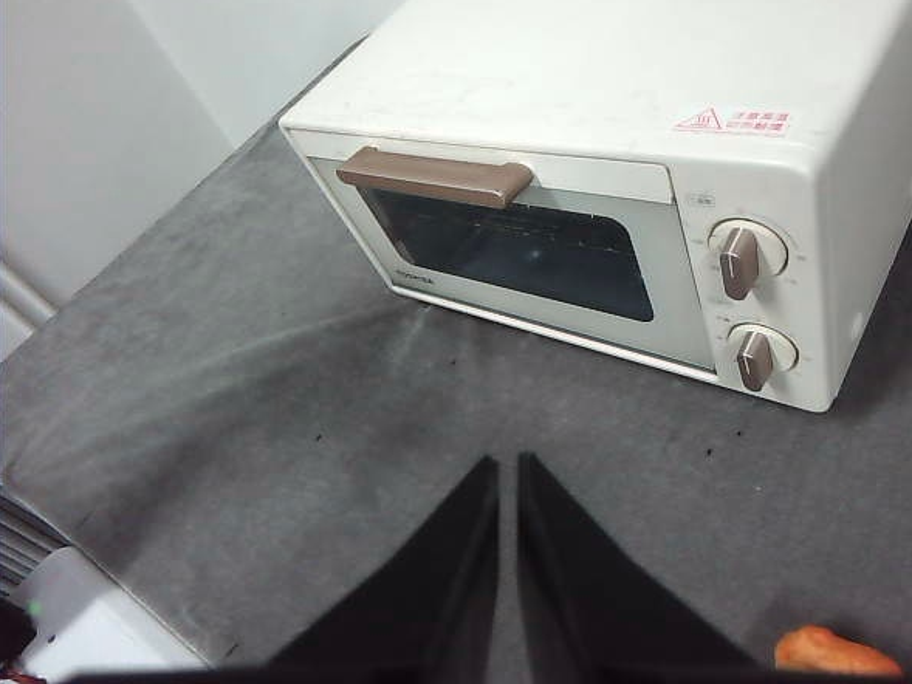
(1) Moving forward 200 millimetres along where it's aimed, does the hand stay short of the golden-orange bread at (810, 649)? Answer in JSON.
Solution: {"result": false}
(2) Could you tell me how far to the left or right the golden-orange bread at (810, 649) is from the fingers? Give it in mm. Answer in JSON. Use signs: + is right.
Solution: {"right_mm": 137}
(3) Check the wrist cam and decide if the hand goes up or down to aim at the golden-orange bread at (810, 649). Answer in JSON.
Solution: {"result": "down"}
